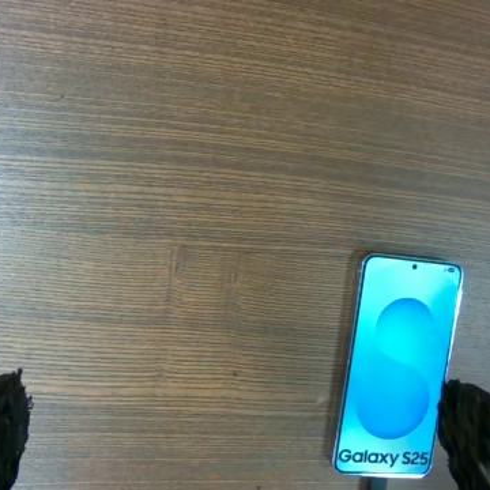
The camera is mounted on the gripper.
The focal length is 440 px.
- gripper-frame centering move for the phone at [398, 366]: 10.2 cm to the right; 12.5 cm down
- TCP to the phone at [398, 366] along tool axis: 15.3 cm
